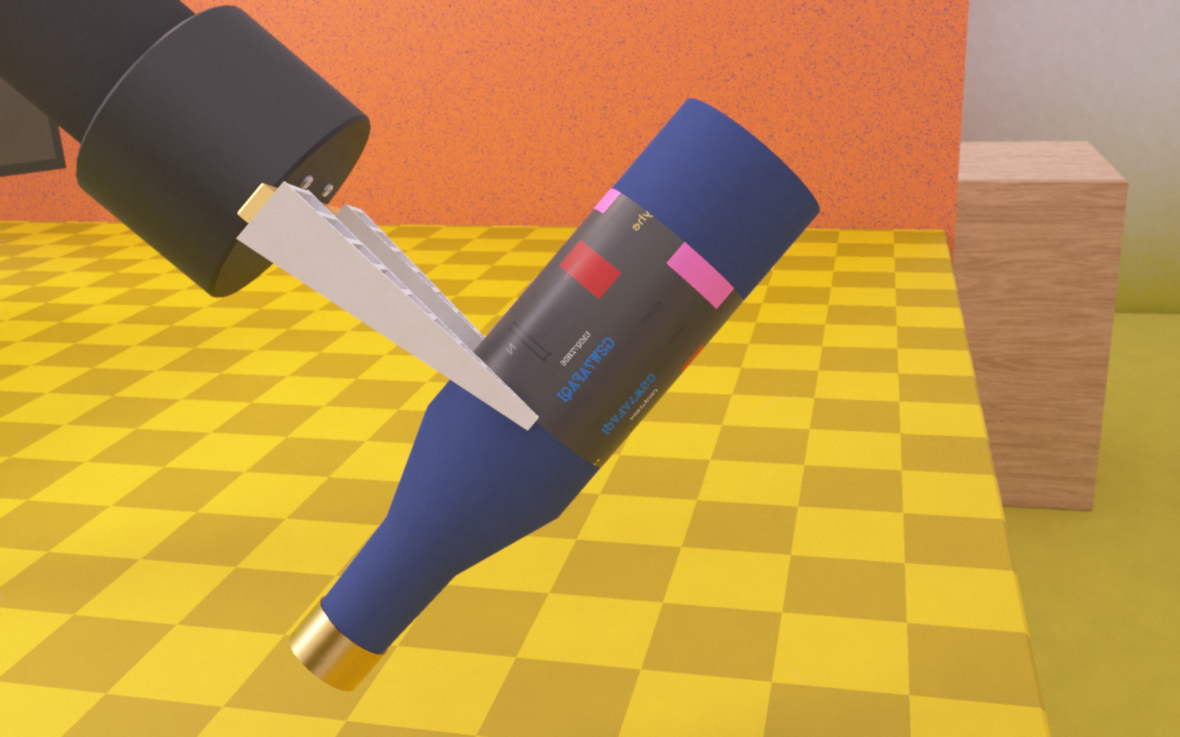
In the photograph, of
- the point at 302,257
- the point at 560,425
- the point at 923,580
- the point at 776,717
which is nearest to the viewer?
the point at 302,257

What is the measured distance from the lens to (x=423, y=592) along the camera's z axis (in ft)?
1.322

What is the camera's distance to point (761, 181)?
0.378 m

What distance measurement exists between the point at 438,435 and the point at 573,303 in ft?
0.206

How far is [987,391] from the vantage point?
2155 mm

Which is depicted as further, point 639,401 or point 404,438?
point 404,438

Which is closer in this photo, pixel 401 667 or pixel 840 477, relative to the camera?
pixel 401 667

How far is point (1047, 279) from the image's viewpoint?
81.30 inches

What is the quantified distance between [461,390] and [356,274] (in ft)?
0.201

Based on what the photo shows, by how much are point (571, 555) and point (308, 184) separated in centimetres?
27.0

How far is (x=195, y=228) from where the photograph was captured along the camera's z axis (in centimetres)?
36.9

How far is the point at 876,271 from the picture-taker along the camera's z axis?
1.075 m

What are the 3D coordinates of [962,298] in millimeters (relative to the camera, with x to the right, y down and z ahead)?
(666, -126, 2109)

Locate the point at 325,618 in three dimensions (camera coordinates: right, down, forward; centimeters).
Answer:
(-9.0, 8.5, 40.3)

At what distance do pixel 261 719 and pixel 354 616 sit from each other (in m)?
0.107

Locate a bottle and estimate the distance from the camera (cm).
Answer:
(569, 373), 38.0 cm

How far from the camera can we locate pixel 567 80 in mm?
1253

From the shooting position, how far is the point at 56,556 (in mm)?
615
